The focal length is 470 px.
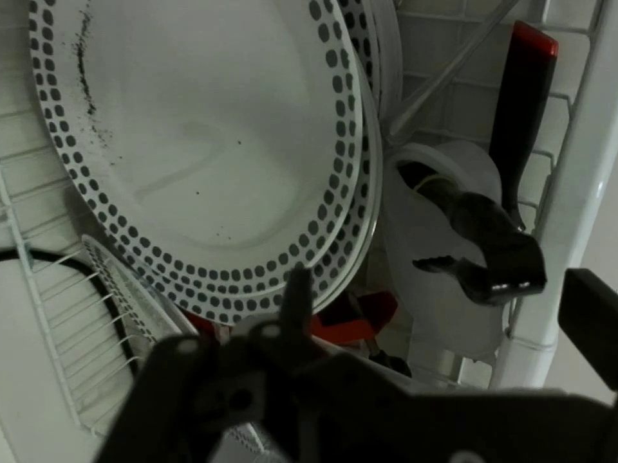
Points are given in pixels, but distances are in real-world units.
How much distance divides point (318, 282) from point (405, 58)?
15.0 centimetres

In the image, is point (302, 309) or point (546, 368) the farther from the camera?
point (546, 368)

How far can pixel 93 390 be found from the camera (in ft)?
1.921

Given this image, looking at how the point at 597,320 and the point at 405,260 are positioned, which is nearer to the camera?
the point at 597,320

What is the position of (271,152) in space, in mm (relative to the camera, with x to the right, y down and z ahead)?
(-22, -48, 287)

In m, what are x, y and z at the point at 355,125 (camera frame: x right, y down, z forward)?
(0.024, -0.054, 0.241)

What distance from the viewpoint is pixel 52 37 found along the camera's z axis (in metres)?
0.333

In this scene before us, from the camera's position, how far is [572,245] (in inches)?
6.58

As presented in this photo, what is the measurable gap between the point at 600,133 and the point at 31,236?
1.562 feet

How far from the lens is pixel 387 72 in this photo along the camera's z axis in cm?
26.1

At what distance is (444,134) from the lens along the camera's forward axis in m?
0.296

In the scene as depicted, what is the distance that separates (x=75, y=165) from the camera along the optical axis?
1.228 ft

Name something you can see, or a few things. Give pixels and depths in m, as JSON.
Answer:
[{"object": "pale translucent container", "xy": [439, 302], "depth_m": 0.328}, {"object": "black curved utensil", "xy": [503, 251], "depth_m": 0.164}]

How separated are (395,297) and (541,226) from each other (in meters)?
0.193

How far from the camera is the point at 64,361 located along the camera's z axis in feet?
1.776

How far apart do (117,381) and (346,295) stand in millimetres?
408

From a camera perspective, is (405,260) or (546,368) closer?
(546,368)

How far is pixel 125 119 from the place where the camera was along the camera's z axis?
0.341 m
